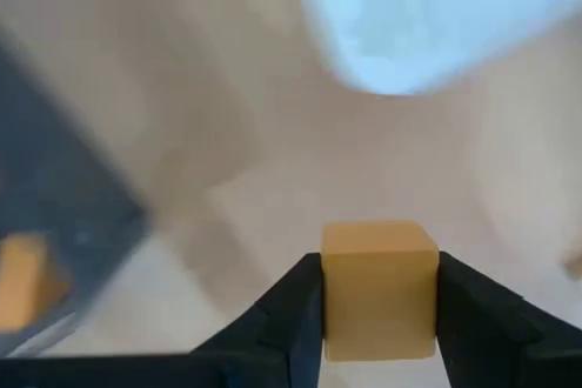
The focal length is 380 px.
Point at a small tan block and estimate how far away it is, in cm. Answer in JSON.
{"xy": [28, 288], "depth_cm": 22.6}
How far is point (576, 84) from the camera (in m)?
0.198
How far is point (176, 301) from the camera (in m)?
0.264
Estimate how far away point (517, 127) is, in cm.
20.8
